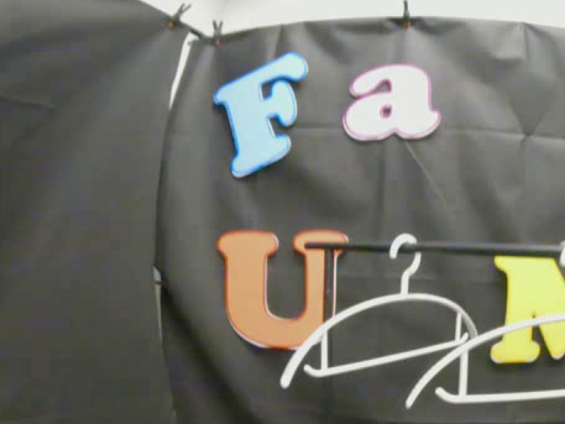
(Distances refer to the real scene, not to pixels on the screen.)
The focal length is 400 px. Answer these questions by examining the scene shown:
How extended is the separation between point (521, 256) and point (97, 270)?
77.9 centimetres

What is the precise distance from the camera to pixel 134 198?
0.890m

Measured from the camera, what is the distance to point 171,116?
1.026 meters

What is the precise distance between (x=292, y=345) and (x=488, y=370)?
0.424m

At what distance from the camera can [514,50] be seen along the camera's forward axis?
760 millimetres

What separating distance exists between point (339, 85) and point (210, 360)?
0.777 metres

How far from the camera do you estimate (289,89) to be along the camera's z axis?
928 mm

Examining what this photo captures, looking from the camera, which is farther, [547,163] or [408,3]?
[408,3]

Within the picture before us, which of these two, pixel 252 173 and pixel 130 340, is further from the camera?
pixel 252 173

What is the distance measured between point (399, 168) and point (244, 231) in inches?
14.76

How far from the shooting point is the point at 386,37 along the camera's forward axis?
0.897 meters

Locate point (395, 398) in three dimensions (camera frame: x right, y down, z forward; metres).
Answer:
(0.215, 0.443, 0.718)

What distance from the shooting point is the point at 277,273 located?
0.853 meters

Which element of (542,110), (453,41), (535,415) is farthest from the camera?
(453,41)

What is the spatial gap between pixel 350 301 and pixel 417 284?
14.2cm

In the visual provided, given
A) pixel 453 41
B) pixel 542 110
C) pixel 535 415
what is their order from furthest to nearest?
pixel 453 41 → pixel 542 110 → pixel 535 415

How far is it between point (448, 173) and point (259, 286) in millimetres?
488

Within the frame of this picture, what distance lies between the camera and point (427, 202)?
0.771 metres

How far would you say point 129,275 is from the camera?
33.18 inches

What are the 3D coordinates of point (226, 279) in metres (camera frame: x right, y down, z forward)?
(-0.131, 0.167, 0.887)

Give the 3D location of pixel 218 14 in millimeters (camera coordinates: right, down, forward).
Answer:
(-273, -725, 1140)

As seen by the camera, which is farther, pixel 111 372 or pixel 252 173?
pixel 252 173

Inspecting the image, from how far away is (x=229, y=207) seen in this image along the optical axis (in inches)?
36.76
